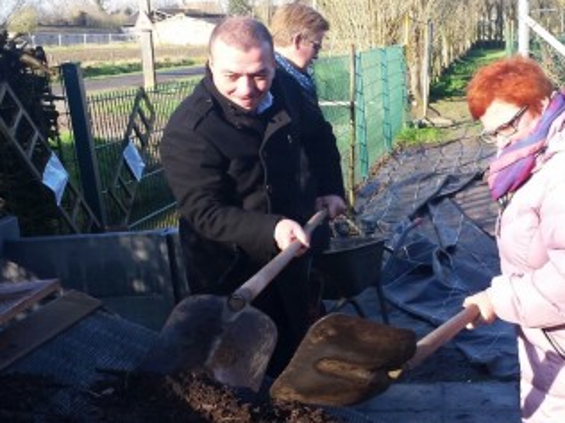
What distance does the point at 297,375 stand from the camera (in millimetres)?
2453

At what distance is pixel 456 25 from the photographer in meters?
28.1

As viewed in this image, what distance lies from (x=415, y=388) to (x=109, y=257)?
1.87 meters

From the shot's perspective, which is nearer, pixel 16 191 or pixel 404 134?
pixel 16 191

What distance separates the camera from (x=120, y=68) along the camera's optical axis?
113 feet

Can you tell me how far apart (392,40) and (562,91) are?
63.6 ft

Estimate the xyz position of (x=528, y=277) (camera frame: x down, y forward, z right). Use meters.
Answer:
(0.18, 2.39, 0.67)

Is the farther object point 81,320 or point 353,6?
point 353,6

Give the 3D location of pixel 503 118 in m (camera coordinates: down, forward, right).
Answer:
(-0.26, 2.47, 0.62)

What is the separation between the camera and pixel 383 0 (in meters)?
21.1

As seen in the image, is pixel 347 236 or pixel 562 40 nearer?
pixel 347 236

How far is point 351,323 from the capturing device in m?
2.45

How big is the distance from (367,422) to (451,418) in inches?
86.3

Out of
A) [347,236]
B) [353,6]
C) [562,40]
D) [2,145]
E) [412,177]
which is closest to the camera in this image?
[2,145]

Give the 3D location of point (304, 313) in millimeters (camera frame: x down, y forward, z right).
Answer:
(422, 3675, 93)

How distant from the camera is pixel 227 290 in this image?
3.41 metres

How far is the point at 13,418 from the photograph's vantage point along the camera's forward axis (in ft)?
7.39

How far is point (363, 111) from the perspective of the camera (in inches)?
478

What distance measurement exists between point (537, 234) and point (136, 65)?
35.8 meters

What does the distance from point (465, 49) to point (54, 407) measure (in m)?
34.4

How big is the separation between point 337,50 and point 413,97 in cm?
219

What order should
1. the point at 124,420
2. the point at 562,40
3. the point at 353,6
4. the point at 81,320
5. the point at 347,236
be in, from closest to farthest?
the point at 124,420
the point at 81,320
the point at 347,236
the point at 562,40
the point at 353,6

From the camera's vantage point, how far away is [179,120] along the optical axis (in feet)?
10.6
